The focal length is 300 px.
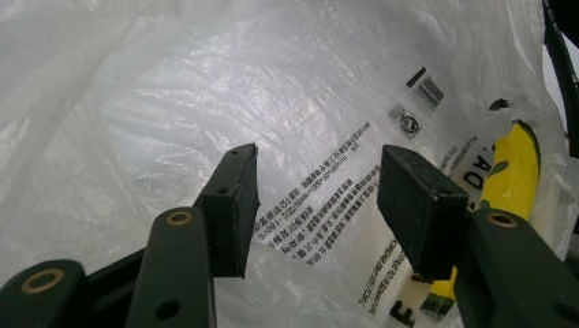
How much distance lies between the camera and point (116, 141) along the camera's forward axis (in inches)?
4.59

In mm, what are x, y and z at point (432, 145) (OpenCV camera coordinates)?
(91, -12, 189)

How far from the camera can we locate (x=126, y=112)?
12.2cm

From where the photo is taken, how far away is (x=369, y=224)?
0.15m

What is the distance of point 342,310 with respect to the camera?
0.402ft

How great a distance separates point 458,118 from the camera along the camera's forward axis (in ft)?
0.69

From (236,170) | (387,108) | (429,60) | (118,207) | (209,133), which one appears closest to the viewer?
(236,170)

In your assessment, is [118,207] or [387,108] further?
[387,108]

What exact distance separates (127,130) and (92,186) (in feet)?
0.08

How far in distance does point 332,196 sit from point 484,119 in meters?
0.14

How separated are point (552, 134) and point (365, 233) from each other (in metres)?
0.13

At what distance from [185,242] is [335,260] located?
8.7 centimetres

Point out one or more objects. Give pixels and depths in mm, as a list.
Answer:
- bag [205, 103]: 139 mm

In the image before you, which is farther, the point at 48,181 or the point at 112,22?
the point at 112,22

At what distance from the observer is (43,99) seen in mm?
112

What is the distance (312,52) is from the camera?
7.04 inches

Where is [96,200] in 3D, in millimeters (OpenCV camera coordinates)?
(-70, 13, 107)

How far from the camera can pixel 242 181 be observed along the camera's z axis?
81 mm
